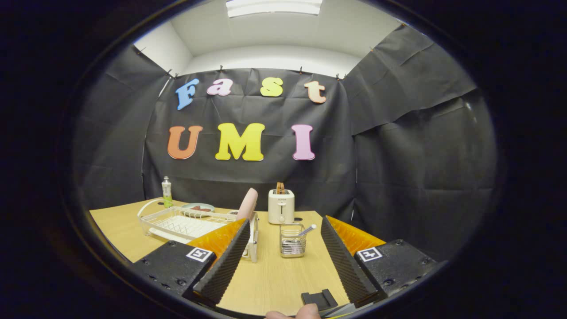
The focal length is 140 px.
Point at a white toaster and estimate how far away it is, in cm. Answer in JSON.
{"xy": [281, 206], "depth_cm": 61.9}
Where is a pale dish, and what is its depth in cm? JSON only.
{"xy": [197, 208], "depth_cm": 67.5}
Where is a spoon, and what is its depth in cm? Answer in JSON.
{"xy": [306, 231], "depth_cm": 33.1}
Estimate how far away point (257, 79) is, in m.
1.009
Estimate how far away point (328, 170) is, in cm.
103.1
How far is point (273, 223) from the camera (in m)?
0.616
